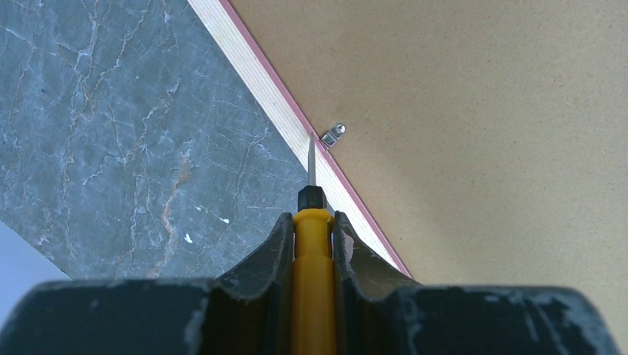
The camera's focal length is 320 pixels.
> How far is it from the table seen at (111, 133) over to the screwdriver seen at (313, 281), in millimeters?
It comes to 227 millimeters.
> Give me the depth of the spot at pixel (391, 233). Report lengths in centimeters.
Approximately 22.0 centimeters.
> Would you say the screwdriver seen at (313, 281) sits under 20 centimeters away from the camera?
yes
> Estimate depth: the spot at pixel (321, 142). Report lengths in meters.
Close to 0.198 meters.
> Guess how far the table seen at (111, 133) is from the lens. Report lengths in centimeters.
About 24.5 centimeters from the camera.
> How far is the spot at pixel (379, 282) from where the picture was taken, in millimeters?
It's roughly 72 millimeters from the lens.
